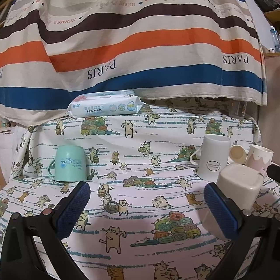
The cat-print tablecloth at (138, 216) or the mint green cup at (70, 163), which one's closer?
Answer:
The cat-print tablecloth.
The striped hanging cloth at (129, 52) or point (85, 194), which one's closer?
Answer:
Point (85, 194).
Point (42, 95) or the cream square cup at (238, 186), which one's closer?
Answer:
The cream square cup at (238, 186).
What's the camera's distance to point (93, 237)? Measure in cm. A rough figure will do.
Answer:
16 centimeters.
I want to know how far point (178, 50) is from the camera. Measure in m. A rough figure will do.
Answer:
0.36 meters.
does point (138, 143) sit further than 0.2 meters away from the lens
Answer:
Yep.
